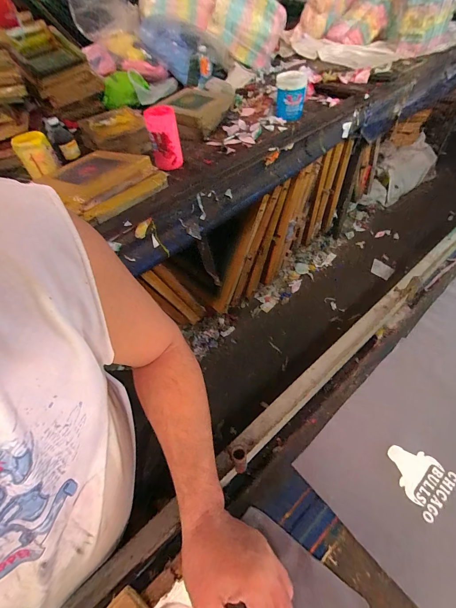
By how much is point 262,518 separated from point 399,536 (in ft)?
0.589

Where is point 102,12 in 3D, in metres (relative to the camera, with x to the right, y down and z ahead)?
(-0.653, -1.515, 1.493)

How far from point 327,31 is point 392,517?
2.287m

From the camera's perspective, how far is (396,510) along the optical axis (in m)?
0.396

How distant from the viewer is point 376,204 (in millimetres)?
2150

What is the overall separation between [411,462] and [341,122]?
133.4 centimetres

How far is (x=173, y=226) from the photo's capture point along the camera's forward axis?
0.991 metres

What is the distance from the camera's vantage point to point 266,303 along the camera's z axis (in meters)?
1.716

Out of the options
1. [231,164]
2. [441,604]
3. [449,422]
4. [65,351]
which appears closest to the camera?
[65,351]

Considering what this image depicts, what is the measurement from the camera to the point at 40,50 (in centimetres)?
117.8

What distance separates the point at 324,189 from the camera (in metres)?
1.568

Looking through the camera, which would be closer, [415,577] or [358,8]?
[415,577]

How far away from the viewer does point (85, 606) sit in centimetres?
37.3

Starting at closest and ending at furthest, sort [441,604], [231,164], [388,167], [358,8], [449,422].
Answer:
[441,604] → [449,422] → [231,164] → [358,8] → [388,167]

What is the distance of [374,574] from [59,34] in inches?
76.99

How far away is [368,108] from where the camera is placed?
1.307m

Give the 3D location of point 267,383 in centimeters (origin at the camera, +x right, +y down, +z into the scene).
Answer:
(20.6, 41.6, 149.9)

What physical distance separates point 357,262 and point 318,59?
1.183 metres

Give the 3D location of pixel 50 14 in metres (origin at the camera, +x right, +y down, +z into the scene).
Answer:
(-0.991, -1.616, 1.605)

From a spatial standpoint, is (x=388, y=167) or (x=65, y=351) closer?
(x=65, y=351)

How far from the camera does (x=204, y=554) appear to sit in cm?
31.2

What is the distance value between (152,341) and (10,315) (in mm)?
185

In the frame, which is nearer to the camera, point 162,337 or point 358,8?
point 162,337
